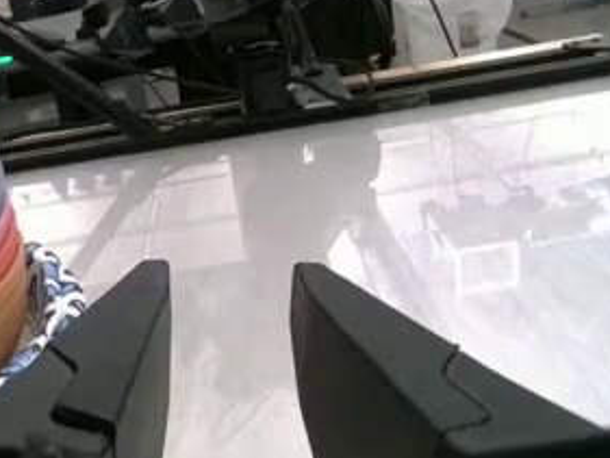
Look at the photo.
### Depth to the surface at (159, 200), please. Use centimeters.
about 62.7 centimeters

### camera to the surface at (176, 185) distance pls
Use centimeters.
about 65.1 centimeters

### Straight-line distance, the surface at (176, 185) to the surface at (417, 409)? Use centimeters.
about 60.2 centimeters

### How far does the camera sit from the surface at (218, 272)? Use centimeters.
about 50.5 centimeters

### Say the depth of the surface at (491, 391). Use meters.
about 0.071 meters

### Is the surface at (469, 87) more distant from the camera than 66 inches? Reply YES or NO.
NO

